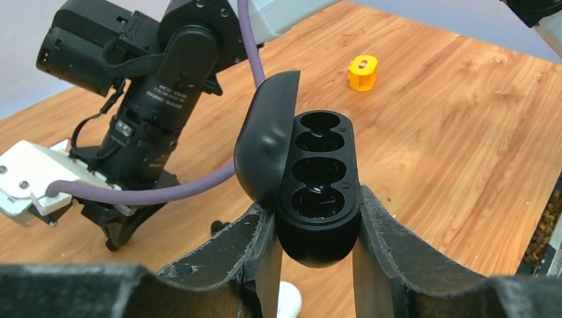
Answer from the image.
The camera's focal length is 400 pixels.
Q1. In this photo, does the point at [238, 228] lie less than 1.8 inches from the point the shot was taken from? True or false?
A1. false

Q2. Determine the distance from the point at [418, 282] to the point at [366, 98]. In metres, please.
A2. About 0.588 metres.

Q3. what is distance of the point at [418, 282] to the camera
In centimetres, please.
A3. Estimated at 6.5 centimetres.

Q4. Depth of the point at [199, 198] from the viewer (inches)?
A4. Approximately 19.9 inches.

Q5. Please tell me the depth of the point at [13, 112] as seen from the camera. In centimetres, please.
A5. It's about 67.6 centimetres away.

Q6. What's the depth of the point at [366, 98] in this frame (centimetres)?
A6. 63.0 centimetres.

